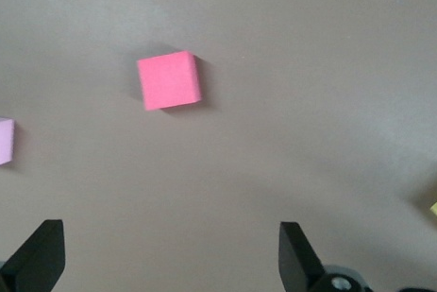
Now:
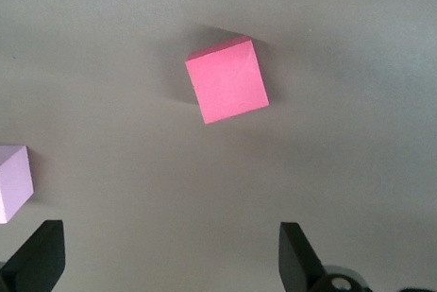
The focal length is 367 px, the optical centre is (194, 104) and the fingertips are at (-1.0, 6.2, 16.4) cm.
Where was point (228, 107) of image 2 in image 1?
[166, 99]
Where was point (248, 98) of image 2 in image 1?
[182, 94]
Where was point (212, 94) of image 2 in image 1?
[155, 88]
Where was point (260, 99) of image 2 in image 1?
[191, 96]
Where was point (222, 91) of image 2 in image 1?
[162, 86]
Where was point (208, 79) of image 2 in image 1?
[153, 76]
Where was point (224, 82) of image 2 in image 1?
[165, 80]
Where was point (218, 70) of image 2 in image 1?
[162, 70]
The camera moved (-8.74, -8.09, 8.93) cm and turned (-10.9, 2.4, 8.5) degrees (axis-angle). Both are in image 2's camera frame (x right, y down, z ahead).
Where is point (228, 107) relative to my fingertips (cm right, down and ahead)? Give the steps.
Same point in image 1: (166, 99)
Lens distortion: small
Corrected for the turn = (166, 99) rotated by (10.9, -2.4, -8.5) degrees = (144, 34)
Disparity in x = 144 - 228 = -84 px
Pixels from centre = 144 - 194 = -50 px
Depth = (focal length * move right - pixels from centre * move ahead) / disparity = (367 * (-8.74) - (-50) * 8.93) / (-84) = (-3207.58 - (-446.5)) / (-84) = -2761.08 / (-84) = 32.9 cm
Right of the camera = (x - centre x) * depth / focal length = (228 - 194) * 32.9 / 367 = 3.0 cm
Down from the camera = (y - centre y) * depth / focal length = (107 - 104) * 32.9 / 367 = 0.3 cm
From the fingertips = (right, down, depth) - fingertips = (3.0, 0.3, 32.9) - (-1.0, 6.2, 16.4) = (4.0, -5.9, 16.5) cm
Would the fingertips close on that exact spot? no
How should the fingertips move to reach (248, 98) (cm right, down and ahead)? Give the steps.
Same point in image 1: (182, 94)
Lens distortion: small
Corrected for the turn = (182, 94) rotated by (10.9, -2.4, -8.5) degrees = (159, 26)
Disparity in x = 159 - 248 = -89 px
Pixels from centre = 159 - 194 = -35 px
Depth = (focal length * move right - pixels from centre * move ahead) / disparity = (367 * (-8.74) - (-35) * 8.93) / (-89) = (-3207.58 - (-312.55)) / (-89) = -2895.03 / (-89) = 32.5 cm
Right of the camera = (x - centre x) * depth / focal length = (248 - 194) * 32.5 / 367 = 4.8 cm
Down from the camera = (y - centre y) * depth / focal length = (98 - 104) * 32.5 / 367 = -0.5 cm
From the fingertips = (right, down, depth) - fingertips = (4.8, -0.5, 32.5) - (-1.0, 6.2, 16.4) = (5.8, -6.7, 16.1) cm
Would the fingertips close on that exact spot? no
